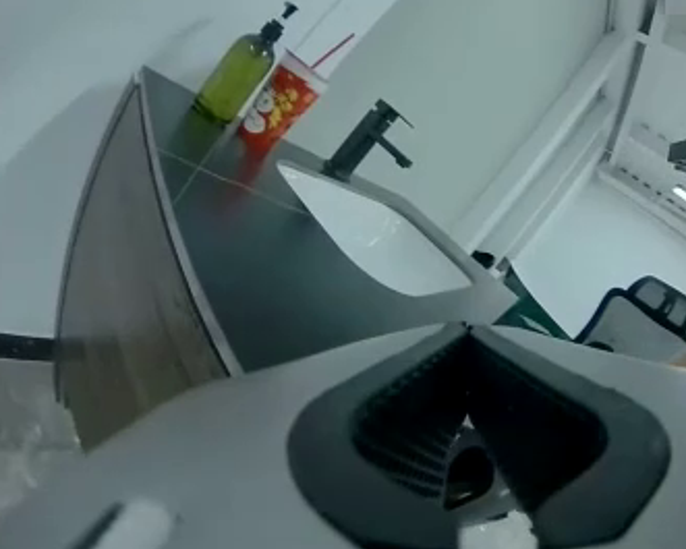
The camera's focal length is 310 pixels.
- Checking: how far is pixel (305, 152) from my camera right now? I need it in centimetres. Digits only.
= 62
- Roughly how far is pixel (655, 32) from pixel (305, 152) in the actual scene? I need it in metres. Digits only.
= 2.42
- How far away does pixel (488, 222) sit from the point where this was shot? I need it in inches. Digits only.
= 72
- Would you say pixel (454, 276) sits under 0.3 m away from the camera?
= No
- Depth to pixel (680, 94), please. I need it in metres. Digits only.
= 1.30
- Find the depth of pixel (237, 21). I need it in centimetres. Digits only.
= 41
